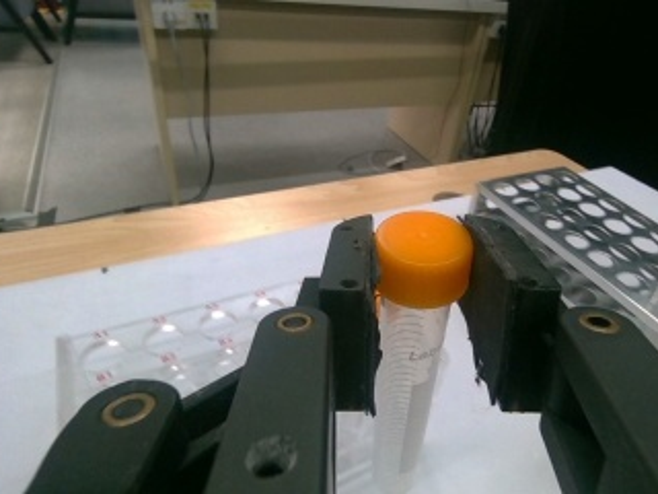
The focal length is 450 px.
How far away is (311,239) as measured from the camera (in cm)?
39.0

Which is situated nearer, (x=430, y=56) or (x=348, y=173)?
(x=430, y=56)

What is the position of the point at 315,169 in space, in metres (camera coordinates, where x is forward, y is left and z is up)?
(1.938, 0.052, 0.331)

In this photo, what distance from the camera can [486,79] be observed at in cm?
168.8

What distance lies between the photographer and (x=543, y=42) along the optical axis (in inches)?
49.82

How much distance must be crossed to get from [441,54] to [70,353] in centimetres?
167.2

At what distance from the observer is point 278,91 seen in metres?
1.507

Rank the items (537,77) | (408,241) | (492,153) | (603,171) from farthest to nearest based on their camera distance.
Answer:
(492,153)
(537,77)
(603,171)
(408,241)

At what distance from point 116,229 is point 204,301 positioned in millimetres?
149

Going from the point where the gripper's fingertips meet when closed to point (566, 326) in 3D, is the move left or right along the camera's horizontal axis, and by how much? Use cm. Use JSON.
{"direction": "right", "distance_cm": 1.7}

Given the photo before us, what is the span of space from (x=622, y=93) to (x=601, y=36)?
0.171 m

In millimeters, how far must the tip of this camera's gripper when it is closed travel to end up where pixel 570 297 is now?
228

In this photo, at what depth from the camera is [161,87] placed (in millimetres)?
1387

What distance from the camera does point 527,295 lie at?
73mm

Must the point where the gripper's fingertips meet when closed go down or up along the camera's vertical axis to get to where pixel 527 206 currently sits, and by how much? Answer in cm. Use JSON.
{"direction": "up", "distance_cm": 3.1}

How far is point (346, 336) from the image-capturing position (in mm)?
78

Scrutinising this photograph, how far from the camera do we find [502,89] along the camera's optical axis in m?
1.403

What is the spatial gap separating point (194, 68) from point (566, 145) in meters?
1.155

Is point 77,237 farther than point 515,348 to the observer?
Yes

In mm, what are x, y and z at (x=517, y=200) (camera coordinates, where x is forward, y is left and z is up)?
(322, -141, 35)

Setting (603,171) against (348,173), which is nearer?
(603,171)

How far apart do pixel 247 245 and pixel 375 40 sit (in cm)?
134.7

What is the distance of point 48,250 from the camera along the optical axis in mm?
391

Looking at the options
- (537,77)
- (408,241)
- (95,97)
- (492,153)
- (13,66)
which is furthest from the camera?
(13,66)

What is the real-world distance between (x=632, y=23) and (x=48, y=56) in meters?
3.106

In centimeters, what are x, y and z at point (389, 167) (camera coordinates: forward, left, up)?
(197.9, -27.5, 35.3)

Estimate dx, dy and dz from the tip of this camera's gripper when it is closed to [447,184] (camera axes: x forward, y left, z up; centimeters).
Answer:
(41.9, -12.3, 7.8)
